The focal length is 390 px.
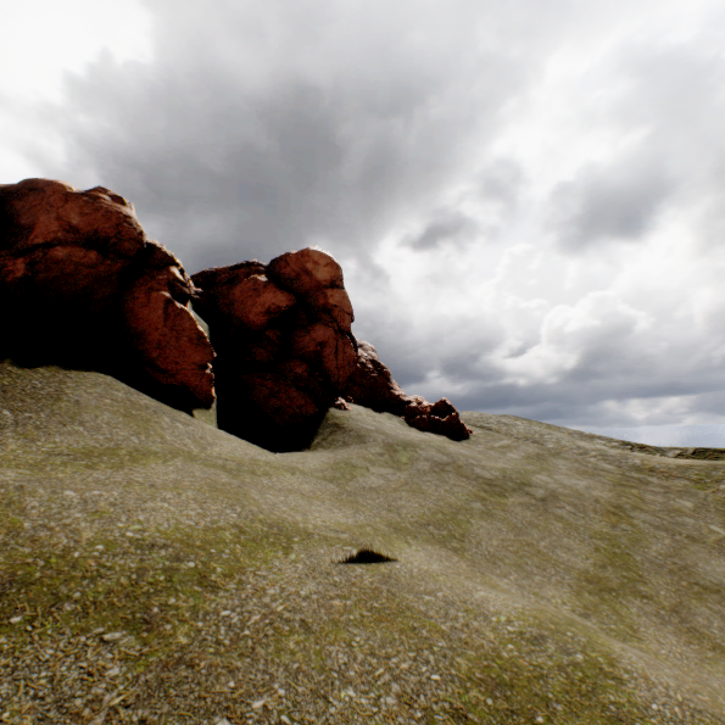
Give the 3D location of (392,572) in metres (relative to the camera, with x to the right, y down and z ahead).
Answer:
(0.43, 3.03, 5.55)

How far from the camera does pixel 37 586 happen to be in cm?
323

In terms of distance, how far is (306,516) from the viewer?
6.54 m

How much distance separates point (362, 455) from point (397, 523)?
4.46 meters

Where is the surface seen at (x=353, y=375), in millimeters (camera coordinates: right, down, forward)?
(-501, 766, 20888)

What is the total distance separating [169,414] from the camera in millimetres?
8879

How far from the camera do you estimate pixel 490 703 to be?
3458mm

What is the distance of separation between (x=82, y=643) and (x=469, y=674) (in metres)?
3.41

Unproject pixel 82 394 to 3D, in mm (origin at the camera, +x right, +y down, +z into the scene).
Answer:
(-5689, 658, 7739)

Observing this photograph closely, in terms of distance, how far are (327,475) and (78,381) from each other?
6.07 meters

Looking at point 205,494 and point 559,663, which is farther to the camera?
point 205,494

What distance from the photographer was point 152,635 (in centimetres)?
311

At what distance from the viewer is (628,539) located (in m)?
11.1

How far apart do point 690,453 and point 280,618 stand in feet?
204

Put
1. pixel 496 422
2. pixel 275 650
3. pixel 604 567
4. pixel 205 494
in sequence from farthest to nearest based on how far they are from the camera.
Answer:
pixel 496 422, pixel 604 567, pixel 205 494, pixel 275 650

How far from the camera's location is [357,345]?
23652 mm

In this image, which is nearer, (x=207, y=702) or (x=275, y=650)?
(x=207, y=702)

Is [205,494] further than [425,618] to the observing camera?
Yes

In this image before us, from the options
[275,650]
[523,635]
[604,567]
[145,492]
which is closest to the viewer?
[275,650]

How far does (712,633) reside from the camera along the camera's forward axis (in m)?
7.67

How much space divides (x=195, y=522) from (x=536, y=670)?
4201mm

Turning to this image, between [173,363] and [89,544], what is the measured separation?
766 cm

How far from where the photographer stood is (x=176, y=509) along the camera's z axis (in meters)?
5.00
